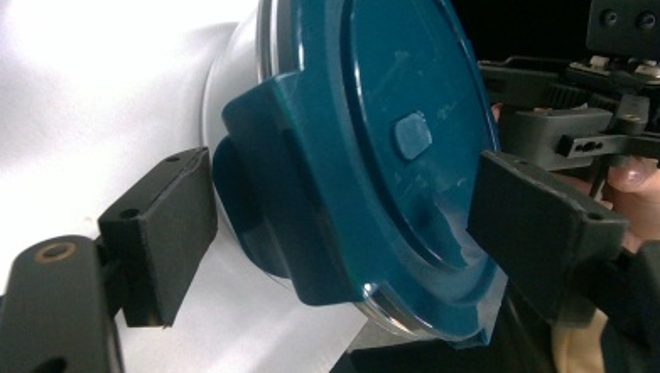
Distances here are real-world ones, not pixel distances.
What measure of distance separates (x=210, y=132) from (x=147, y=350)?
7.3 cm

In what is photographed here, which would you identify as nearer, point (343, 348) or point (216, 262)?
point (216, 262)

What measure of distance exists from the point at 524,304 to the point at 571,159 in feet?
0.552

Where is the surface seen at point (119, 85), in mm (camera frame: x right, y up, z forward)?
(-68, 33, 114)

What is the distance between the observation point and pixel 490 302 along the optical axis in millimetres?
114

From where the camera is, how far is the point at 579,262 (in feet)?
0.240

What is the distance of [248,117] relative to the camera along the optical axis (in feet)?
0.251

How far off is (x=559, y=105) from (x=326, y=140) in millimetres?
187

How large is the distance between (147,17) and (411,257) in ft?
0.393

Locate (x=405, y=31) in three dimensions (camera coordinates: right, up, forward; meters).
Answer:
(0.023, 0.047, 0.112)

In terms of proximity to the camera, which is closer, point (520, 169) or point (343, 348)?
point (520, 169)

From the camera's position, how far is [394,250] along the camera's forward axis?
3.56 inches

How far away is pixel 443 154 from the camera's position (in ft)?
0.372

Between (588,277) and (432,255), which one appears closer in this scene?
(588,277)

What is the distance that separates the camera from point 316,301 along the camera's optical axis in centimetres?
9.0

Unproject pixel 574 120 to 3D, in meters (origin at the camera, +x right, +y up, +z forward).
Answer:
(0.094, 0.025, 0.142)

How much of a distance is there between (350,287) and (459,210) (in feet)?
0.164

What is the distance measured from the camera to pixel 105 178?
0.349ft

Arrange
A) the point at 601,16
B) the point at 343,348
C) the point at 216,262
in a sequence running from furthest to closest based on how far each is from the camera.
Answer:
the point at 601,16 > the point at 343,348 > the point at 216,262

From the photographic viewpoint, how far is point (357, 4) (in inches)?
3.63

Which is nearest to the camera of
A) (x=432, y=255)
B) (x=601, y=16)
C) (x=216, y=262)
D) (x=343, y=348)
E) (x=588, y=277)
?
(x=588, y=277)

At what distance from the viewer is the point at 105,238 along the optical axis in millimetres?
66

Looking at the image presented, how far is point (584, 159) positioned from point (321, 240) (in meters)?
0.137
